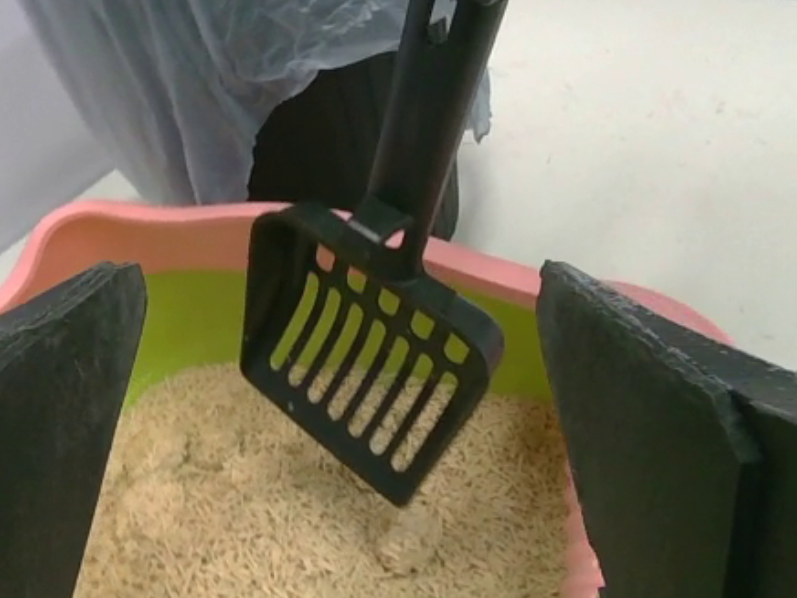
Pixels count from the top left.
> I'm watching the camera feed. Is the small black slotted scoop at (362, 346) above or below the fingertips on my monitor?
In the frame, the small black slotted scoop at (362, 346) is below the fingertips.
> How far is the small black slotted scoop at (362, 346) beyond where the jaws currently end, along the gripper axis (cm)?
The small black slotted scoop at (362, 346) is 3.7 centimetres ahead.
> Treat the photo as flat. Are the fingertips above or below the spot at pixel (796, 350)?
The fingertips appear above the spot at pixel (796, 350) in the photo.
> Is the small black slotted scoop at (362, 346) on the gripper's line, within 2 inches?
no
